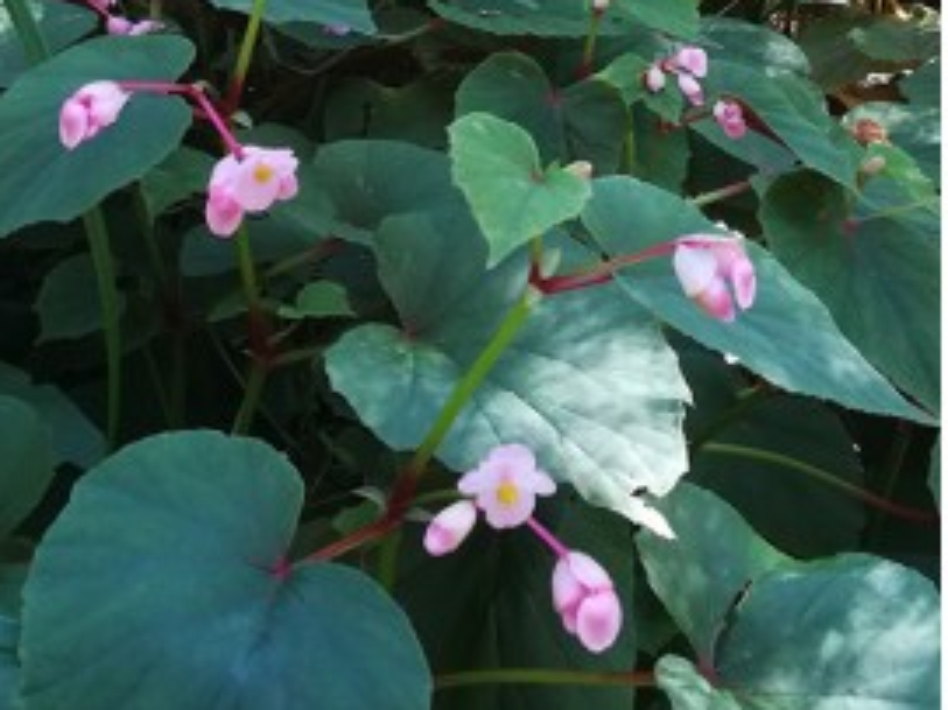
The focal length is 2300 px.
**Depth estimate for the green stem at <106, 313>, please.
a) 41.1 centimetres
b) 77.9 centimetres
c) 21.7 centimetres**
b)

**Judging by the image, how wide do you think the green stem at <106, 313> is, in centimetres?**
0.6 centimetres

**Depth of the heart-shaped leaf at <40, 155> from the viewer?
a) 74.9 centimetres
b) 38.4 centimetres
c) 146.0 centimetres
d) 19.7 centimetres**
a)

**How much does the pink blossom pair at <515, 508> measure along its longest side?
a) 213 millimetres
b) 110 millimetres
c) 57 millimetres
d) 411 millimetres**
c)

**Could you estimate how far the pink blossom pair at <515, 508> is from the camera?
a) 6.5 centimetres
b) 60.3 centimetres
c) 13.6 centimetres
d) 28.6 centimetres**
b)

